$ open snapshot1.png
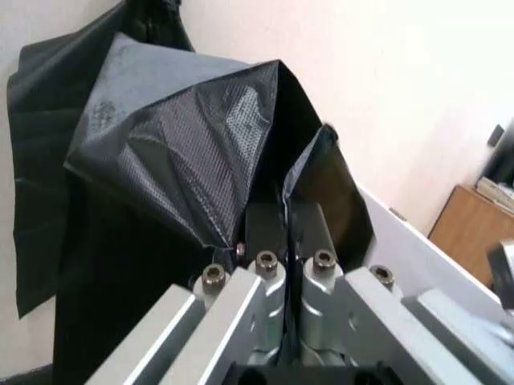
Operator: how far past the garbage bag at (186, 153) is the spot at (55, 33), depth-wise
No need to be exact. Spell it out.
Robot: nineteen centimetres
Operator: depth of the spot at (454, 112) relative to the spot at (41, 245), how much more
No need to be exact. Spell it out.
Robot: seventy-two centimetres
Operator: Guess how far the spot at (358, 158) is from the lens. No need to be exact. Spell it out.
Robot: eighty centimetres
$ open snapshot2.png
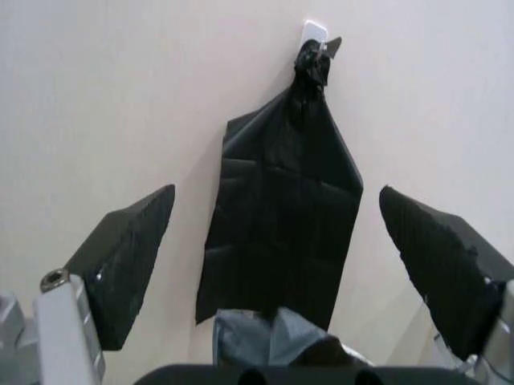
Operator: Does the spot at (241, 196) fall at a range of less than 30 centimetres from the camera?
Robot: no
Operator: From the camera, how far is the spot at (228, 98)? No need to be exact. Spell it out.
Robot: forty-six centimetres
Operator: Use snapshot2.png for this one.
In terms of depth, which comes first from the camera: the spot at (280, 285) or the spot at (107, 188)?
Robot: the spot at (107, 188)
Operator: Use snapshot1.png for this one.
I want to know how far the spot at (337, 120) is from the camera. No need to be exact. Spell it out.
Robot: sixty-seven centimetres
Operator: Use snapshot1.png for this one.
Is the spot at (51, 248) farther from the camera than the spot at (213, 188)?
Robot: yes
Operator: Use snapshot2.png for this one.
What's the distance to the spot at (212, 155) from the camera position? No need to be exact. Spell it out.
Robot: forty-seven centimetres
